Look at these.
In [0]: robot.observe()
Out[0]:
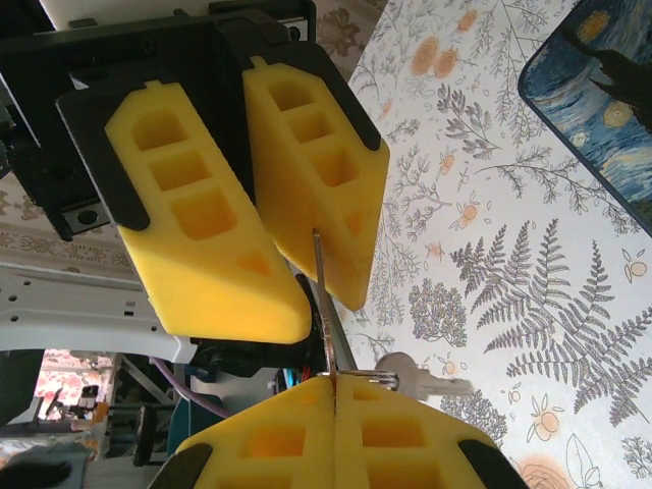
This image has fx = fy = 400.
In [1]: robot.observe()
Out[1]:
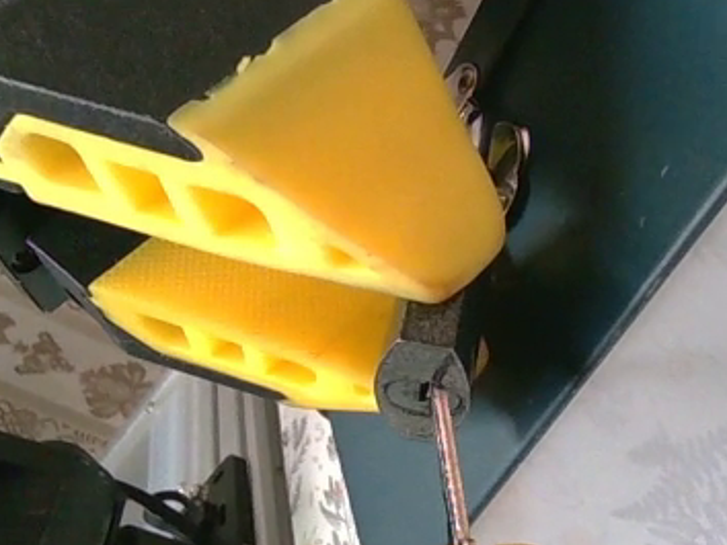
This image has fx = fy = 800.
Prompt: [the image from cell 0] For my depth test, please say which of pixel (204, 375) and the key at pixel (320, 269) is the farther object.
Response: Pixel (204, 375).

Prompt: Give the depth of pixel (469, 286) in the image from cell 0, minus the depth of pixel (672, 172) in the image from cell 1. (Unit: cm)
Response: 19.7 cm.

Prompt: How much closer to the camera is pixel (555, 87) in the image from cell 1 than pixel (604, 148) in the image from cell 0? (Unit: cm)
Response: 2.8 cm.

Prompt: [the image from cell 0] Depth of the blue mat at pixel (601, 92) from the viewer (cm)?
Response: 16.7 cm.

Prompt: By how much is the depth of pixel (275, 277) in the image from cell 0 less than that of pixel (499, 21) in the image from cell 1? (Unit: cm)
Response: 7.3 cm.

